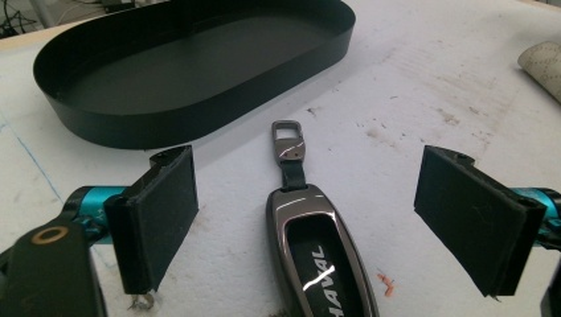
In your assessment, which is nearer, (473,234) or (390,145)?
(473,234)

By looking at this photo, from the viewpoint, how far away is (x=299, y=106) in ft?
0.77

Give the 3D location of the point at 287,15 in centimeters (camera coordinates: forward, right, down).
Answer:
(35.1, 0.9, -17.6)

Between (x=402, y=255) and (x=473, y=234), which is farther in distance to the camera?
(x=402, y=255)

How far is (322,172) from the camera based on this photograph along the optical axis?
188 millimetres

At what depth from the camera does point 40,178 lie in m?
0.17

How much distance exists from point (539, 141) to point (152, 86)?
31.7cm

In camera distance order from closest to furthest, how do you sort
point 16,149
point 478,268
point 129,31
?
1. point 478,268
2. point 16,149
3. point 129,31

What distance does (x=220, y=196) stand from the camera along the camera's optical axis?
0.17 m

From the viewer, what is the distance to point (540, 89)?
287 mm

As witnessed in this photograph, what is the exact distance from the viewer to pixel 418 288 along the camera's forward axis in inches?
5.58

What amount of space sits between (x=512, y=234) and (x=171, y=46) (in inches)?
11.66

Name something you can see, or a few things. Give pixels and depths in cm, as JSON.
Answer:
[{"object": "car key", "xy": [322, 258], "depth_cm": 13.3}]

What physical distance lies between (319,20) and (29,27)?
1857 millimetres

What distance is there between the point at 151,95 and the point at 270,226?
0.15 meters

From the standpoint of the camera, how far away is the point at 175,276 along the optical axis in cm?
13.6

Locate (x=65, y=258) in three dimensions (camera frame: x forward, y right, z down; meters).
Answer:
(0.054, -0.041, 0.019)

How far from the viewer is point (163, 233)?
0.258ft
